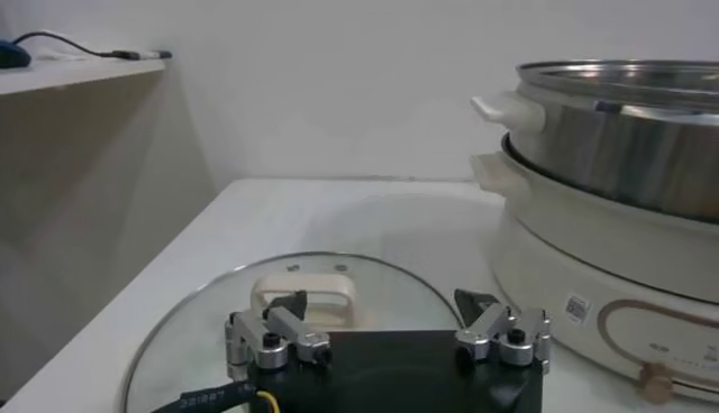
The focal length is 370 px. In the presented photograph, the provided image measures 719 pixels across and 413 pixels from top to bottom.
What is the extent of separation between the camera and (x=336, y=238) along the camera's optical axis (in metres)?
0.49

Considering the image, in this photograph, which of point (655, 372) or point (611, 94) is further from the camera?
point (655, 372)

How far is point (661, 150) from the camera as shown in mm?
218

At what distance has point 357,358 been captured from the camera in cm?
15.7

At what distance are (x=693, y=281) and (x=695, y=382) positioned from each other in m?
0.08

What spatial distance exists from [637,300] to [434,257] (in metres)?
0.22

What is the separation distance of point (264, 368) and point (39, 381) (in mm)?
275

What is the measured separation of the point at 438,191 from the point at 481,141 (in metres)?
0.12

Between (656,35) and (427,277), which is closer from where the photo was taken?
(427,277)

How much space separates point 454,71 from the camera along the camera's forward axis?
594 mm

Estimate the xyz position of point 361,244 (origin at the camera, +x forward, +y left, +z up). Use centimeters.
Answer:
(48.1, 0.2, -4.4)

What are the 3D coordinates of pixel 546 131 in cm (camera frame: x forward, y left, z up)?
(28.3, -14.1, 6.0)

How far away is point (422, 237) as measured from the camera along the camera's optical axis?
49.6 cm

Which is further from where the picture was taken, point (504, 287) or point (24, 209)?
point (24, 209)

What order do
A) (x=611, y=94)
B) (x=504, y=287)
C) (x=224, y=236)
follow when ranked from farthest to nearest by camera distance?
(x=224, y=236) > (x=504, y=287) > (x=611, y=94)

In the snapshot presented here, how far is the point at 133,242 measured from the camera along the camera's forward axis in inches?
30.47

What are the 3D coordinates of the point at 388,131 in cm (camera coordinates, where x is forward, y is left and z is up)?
(64.4, -4.4, 13.6)

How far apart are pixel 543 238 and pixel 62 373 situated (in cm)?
41.5

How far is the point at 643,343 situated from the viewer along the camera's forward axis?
263mm

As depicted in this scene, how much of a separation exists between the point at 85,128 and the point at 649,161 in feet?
2.71

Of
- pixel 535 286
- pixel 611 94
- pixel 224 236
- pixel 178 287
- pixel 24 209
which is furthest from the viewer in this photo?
pixel 24 209

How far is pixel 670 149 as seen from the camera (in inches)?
8.46

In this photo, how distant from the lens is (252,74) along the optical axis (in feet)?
2.02
